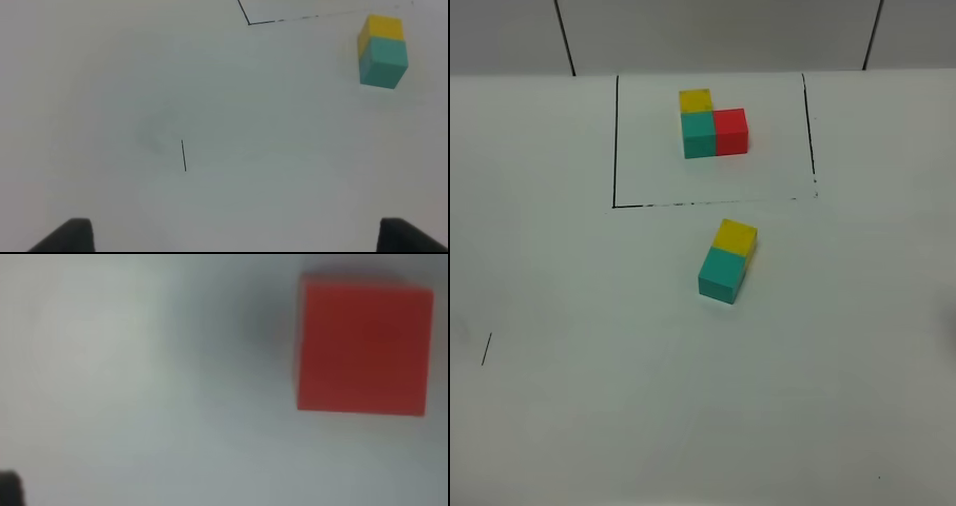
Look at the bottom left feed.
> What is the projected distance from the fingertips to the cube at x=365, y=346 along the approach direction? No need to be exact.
8 centimetres.
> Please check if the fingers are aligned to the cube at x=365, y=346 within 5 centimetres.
Yes.
